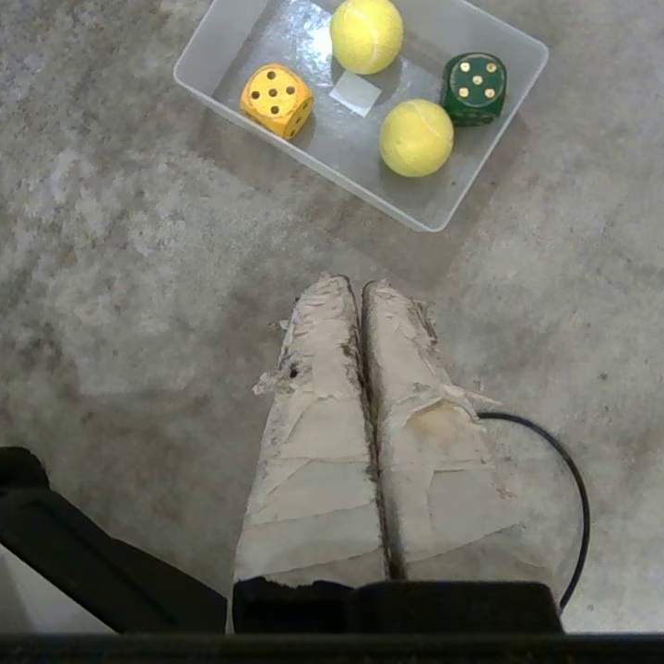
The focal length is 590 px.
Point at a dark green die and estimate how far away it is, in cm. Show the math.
Pixel: (473, 75)
Edges: (473, 53), (473, 125)
Span in the image = 125 − 53 = 72 px
Real span ≈ 5.9 cm
Distance = focal length × real span / span in the image = 590 × 5.9 / 72 = 48.3 cm
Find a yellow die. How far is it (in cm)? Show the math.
Pixel: (277, 95)
Edges: (250, 80), (307, 118)
Span in the image = √((307 − 250)² + (118 − 80)²) = 69 px
Real span ≈ 6.0 cm
Distance = focal length × real span / span in the image = 590 × 6.0 / 69 = 51.3 cm
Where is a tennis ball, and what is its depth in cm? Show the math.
Pixel: (371, 47)
Edges: (331, 37), (402, 37)
Span in the image = 402 − 331 = 71 px
Real span ≈ 6.2 cm
Distance = focal length × real span / span in the image = 590 × 6.2 / 71 = 51.5 cm
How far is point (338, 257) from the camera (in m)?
0.566
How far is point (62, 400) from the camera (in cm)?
58.5
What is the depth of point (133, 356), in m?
0.580
